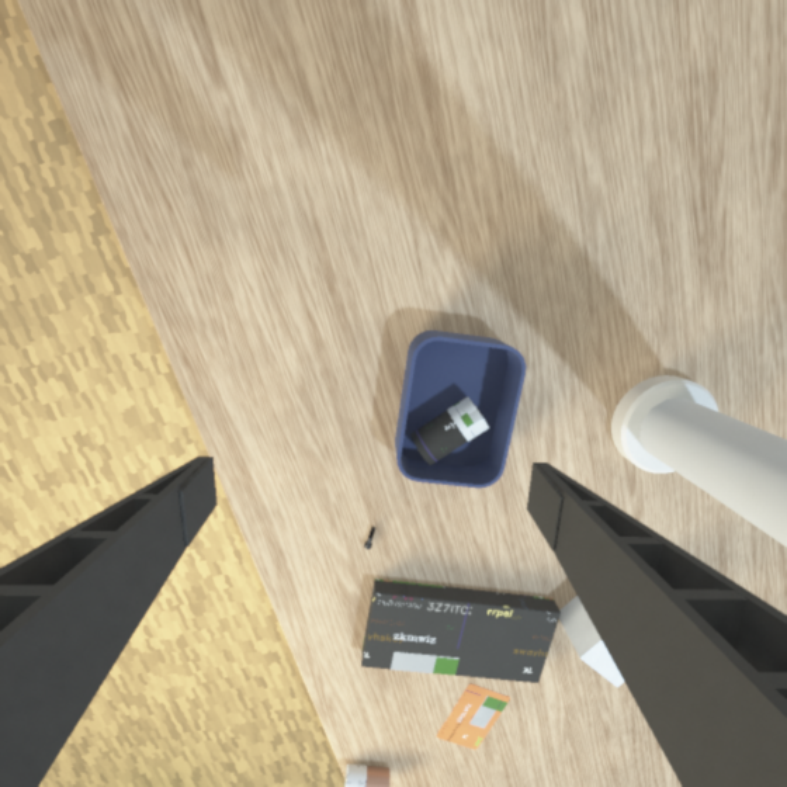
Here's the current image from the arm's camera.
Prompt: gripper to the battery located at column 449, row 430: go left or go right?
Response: Right.

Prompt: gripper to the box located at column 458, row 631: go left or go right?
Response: Right.

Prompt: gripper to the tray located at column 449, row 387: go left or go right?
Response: Right.

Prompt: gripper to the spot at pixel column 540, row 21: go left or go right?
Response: Right.

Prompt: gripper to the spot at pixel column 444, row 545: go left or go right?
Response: Right.

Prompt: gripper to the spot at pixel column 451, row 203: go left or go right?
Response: Right.

